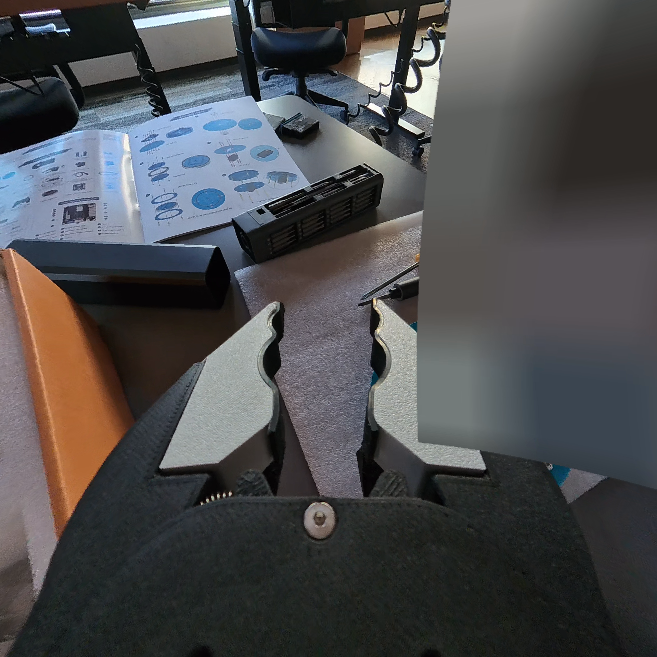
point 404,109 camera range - 189.8cm
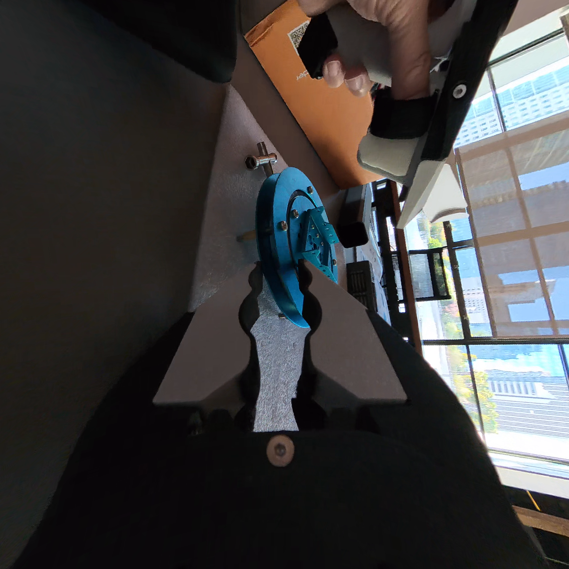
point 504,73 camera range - 314.5cm
